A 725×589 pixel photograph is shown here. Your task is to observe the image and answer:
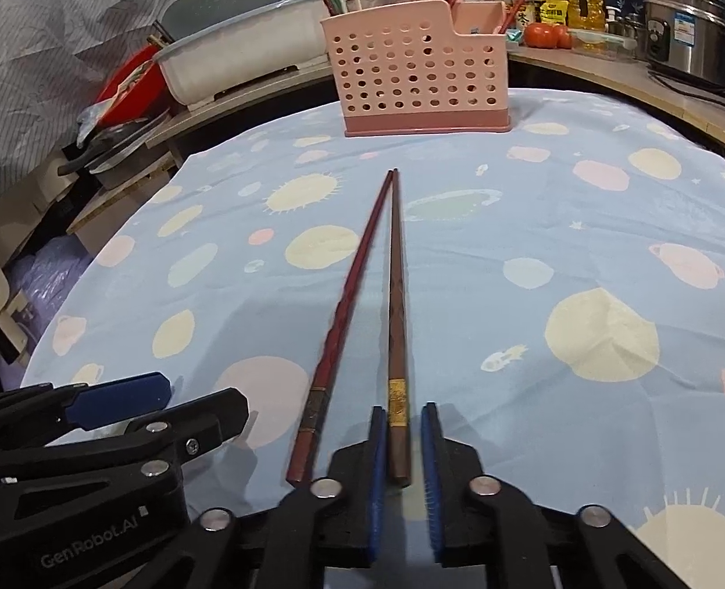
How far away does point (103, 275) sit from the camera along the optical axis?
295mm

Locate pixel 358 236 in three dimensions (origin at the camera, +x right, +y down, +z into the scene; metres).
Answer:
(-0.003, -0.036, 0.222)

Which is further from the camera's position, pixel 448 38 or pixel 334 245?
pixel 448 38

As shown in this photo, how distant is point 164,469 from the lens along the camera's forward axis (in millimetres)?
67

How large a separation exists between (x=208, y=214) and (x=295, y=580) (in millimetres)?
328

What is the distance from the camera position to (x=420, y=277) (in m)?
0.181

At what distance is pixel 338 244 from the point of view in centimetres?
22.1

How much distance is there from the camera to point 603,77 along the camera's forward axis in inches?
16.33

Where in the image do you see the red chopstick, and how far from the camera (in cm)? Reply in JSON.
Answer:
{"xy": [343, 311], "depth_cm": 17.3}

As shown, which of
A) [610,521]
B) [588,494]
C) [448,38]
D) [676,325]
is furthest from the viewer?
[448,38]

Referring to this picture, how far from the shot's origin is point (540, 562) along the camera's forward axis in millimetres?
46

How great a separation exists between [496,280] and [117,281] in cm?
31.1

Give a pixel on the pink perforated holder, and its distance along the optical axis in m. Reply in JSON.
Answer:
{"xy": [418, 79], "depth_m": 0.316}

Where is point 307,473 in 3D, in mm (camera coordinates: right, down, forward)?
(-21, 62, 116)

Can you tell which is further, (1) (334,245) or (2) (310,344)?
(1) (334,245)

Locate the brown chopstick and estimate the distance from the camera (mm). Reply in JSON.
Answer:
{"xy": [396, 299], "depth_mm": 168}

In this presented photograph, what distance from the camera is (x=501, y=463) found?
4.07 inches

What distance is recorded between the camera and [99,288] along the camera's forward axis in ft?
0.920

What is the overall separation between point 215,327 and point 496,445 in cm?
15.7

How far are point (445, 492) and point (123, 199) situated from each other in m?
0.917
